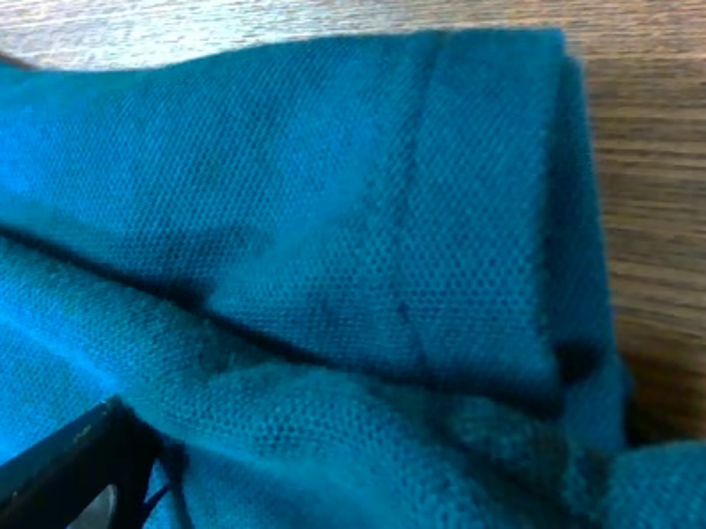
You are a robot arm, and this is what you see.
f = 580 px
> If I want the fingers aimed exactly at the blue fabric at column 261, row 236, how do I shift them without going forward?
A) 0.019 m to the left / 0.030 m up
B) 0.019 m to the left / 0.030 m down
A
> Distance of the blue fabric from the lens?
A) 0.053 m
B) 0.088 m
B
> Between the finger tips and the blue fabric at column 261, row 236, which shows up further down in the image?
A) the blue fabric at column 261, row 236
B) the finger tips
B
